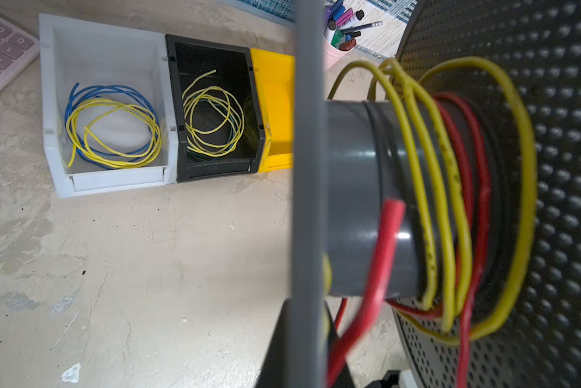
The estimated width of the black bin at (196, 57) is 12 centimetres.
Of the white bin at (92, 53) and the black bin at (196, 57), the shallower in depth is the white bin.
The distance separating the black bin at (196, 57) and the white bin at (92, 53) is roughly 12 centimetres.
